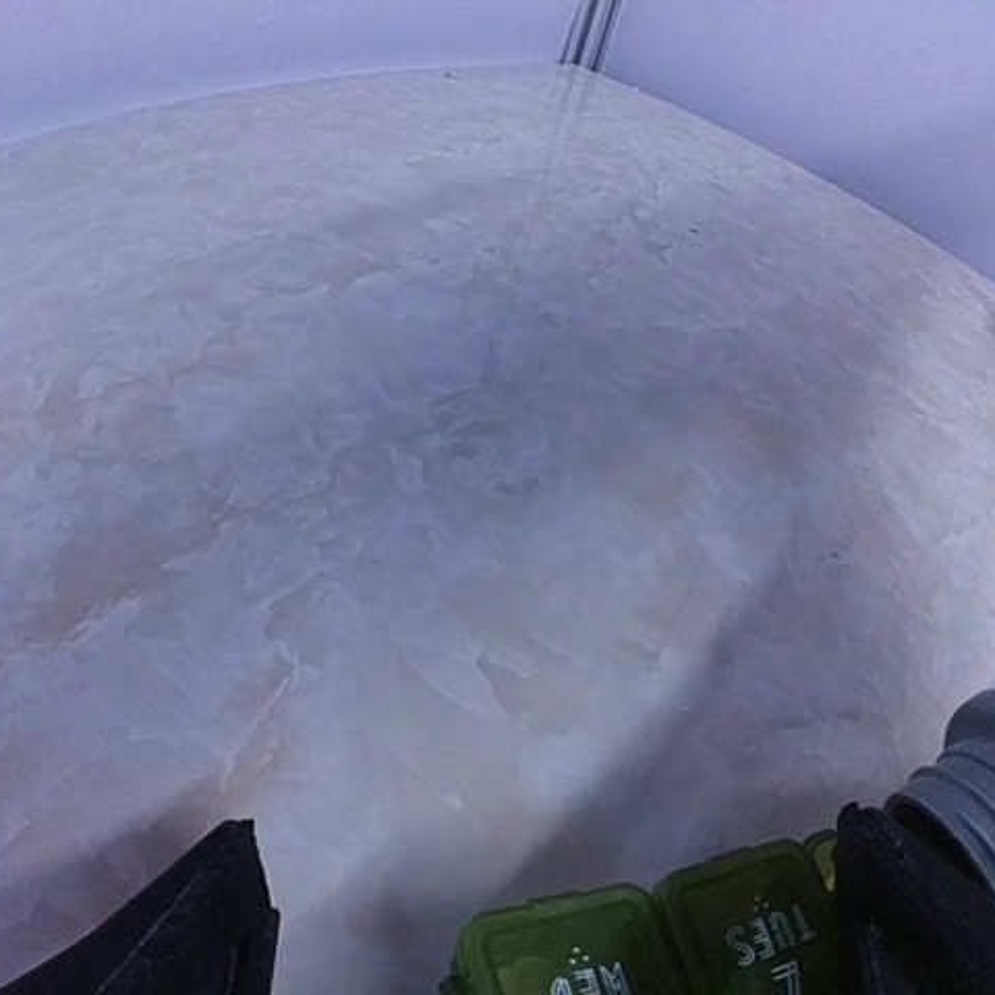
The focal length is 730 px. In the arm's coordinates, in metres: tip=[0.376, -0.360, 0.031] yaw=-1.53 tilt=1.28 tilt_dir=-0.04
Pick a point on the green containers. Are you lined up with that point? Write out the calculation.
Green containers: pixel (747, 923)
Spot straight below the gripper: (511, 904)
Gap right in the picture ≈ 0.030 m
Gap up in the picture ≈ -0.009 m
Picture right, in the arm's axes = (cos(yaw), sin(yaw)) = (cos(-1.53), sin(-1.53)) = (0.041, -0.999)
Picture up, in the arm's axes = (-sin(yaw), cos(yaw)) = (0.999, 0.041)
Move = gap right × picture right + gap up × picture up = 0.030 × (0.041, -0.999) + (-0.009) × (0.999, 0.041) = (-0.008, -0.030) m
Target = tip + move = (0.376, -0.360) + (-0.008, -0.030) = (0.368, -0.390) m
Distance to move = √((-0.008)² + (-0.030)²) = 0.031 m
Lined up (within 0.02 m)? 0.031 ≥ 0.02, so no
